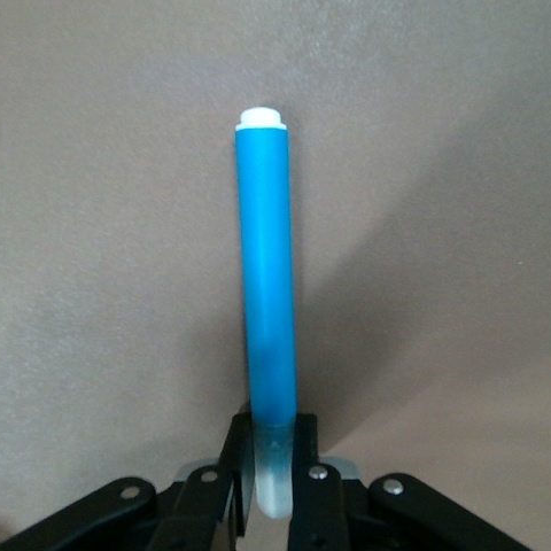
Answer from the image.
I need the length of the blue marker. roughly 13.5 cm
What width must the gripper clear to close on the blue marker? roughly 1.5 cm
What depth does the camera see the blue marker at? roughly 13.4 cm
